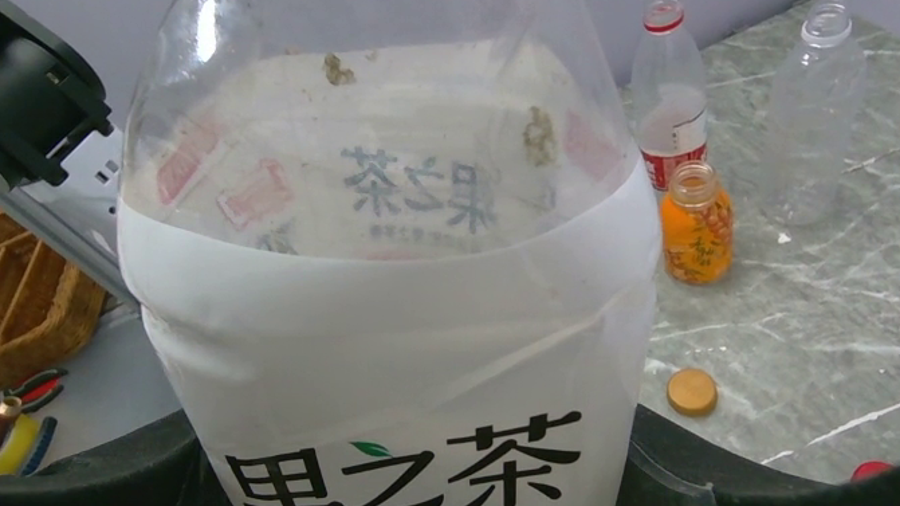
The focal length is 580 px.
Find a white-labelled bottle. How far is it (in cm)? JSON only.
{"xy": [390, 372], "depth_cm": 6.6}
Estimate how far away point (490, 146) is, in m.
0.063
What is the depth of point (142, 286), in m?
0.068
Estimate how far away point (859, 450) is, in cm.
43.0
